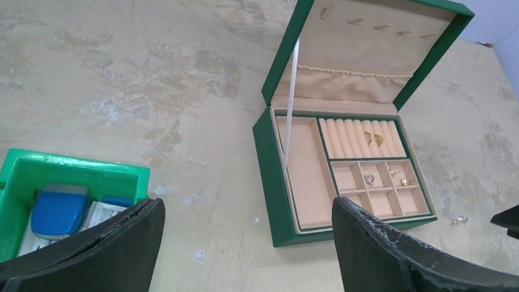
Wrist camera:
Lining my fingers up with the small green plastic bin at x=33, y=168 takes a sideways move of 0.202 metres to the left.
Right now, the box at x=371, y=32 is 0.344 metres from the gripper tips.
